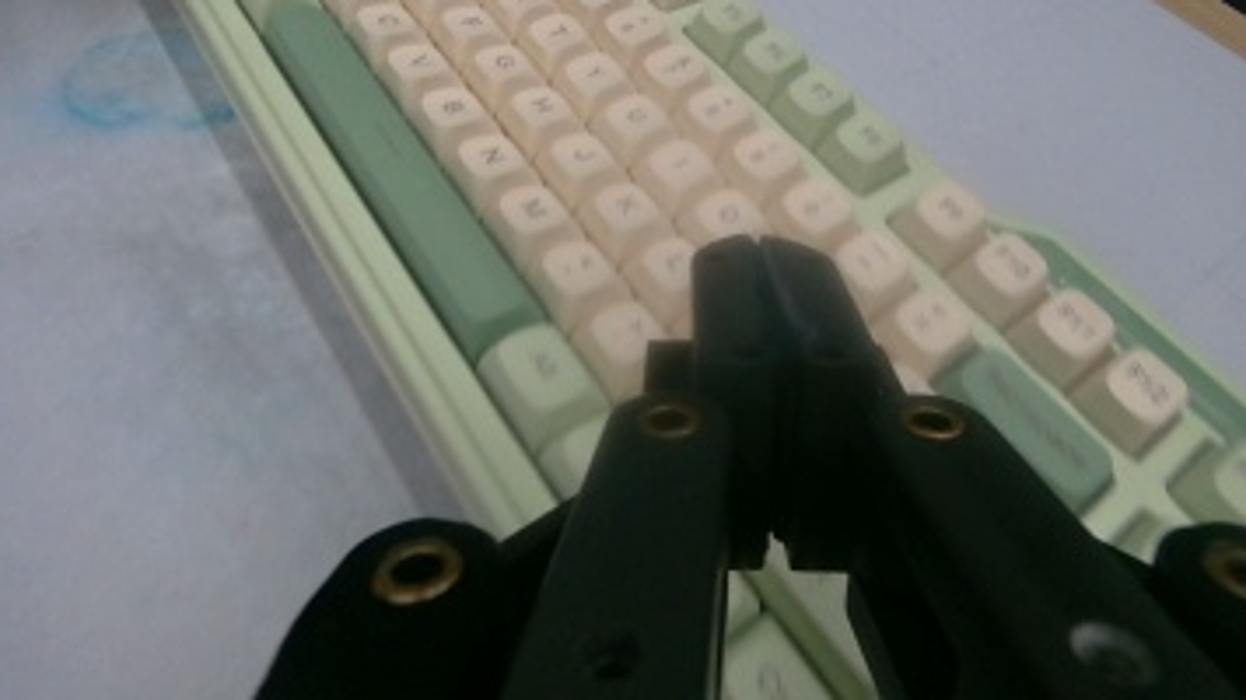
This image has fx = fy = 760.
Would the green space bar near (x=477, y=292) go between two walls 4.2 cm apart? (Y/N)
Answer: Y
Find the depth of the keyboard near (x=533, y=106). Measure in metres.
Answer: Approximately 0.189 m.
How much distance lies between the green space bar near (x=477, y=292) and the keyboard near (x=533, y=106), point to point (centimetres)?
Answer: The distance is about 5.7 cm.
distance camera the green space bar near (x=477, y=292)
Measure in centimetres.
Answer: About 15.5 cm from the camera.
